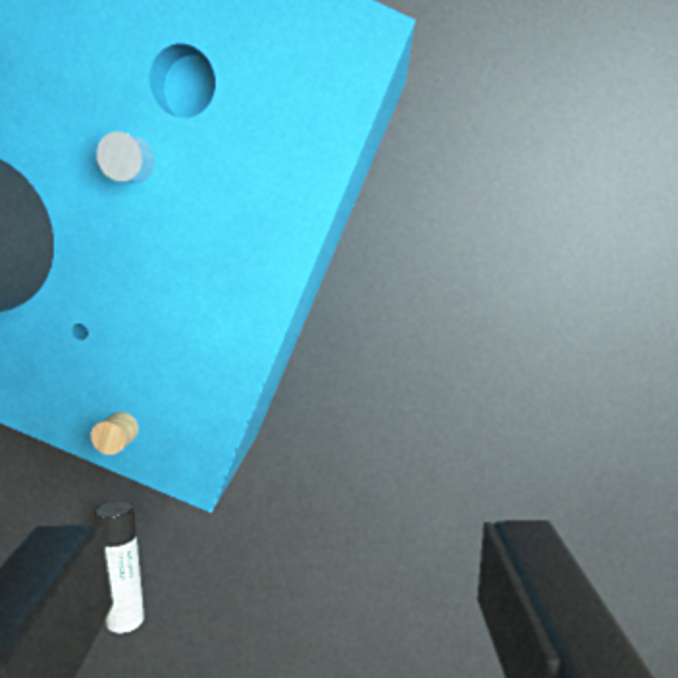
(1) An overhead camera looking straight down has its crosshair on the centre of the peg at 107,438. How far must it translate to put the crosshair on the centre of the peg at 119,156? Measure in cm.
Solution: 8.7 cm
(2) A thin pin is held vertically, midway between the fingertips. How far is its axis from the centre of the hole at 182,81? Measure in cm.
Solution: 11.3 cm
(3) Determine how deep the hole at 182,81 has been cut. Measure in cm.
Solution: 1.2 cm
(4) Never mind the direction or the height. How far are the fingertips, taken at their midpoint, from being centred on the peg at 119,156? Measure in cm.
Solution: 10.2 cm
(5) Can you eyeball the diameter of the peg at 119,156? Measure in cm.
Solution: 1.3 cm
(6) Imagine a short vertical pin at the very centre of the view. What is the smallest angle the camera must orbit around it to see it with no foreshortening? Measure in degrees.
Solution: 78 deg
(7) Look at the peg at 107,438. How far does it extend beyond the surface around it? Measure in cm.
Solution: 1.1 cm
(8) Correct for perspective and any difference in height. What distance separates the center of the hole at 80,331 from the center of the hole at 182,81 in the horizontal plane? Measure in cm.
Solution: 8.4 cm
